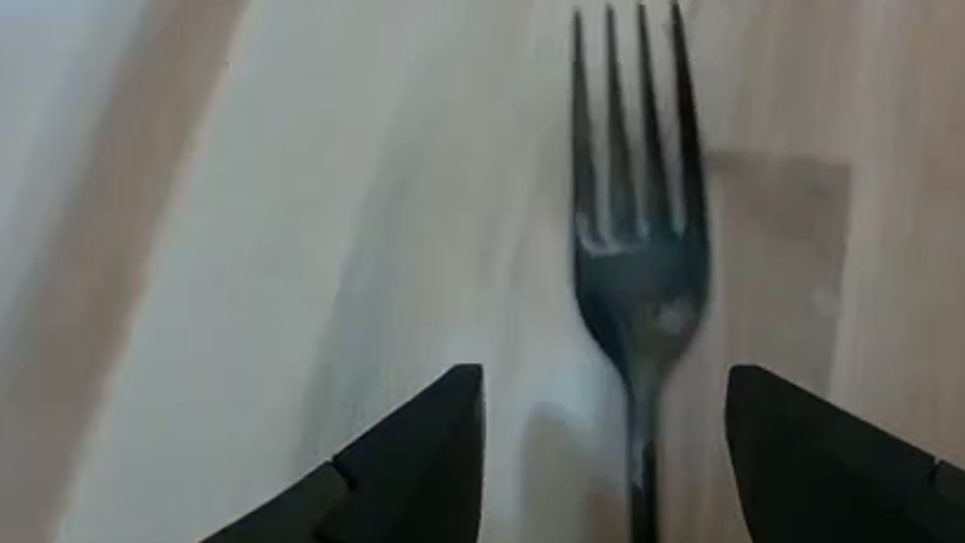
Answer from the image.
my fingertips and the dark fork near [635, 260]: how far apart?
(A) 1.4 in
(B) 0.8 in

A

